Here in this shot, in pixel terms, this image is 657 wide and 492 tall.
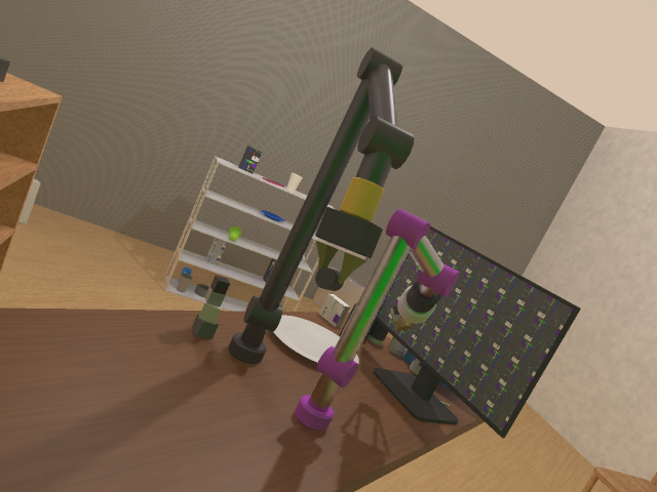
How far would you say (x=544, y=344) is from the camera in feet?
3.540

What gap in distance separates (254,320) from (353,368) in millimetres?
255

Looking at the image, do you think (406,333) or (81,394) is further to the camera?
(406,333)

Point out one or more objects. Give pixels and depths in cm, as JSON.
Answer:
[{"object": "cylinder", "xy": [327, 279], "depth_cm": 77.7}, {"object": "box", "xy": [335, 311], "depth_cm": 159.2}, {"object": "cube", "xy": [203, 328], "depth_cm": 110.6}, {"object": "monitor", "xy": [475, 338], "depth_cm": 122.3}]

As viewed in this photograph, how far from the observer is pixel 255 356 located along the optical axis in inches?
43.01

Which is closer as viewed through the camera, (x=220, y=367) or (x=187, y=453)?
(x=187, y=453)

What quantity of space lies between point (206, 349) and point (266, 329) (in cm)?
13.4

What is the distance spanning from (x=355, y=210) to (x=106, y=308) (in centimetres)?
221.8

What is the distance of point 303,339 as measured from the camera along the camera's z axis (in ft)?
4.446

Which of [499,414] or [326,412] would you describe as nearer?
[326,412]

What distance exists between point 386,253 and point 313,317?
711mm

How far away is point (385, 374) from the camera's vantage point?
136.6 cm

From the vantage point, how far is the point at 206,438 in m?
0.798

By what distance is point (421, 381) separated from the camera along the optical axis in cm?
133.5

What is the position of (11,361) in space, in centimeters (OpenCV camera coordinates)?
(-48.8, 17.8, 76.4)

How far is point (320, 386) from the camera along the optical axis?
96.2 cm

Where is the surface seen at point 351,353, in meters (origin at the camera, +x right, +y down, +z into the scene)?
(0.044, 0.204, 0.945)

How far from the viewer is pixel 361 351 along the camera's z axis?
4.879 feet
